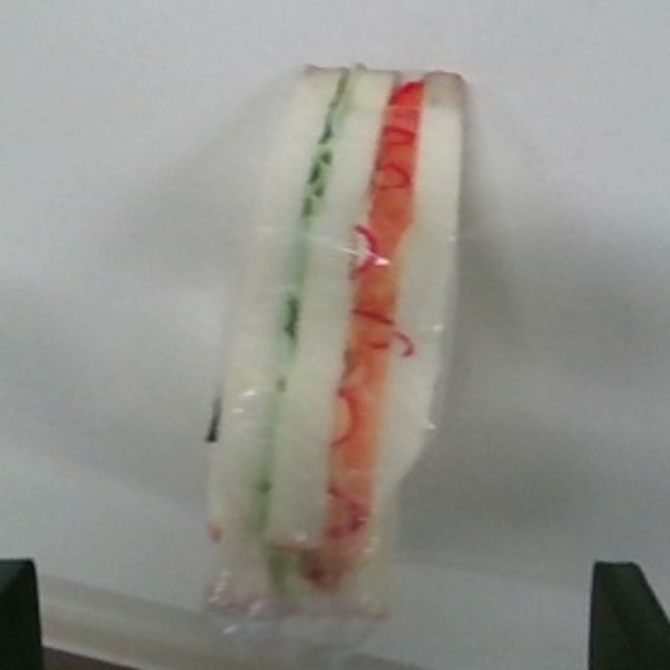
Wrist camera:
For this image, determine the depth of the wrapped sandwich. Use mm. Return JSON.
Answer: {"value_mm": 210}
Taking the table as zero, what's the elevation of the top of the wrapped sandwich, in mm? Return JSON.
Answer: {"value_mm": 102}
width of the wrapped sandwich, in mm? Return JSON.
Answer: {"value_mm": 50}
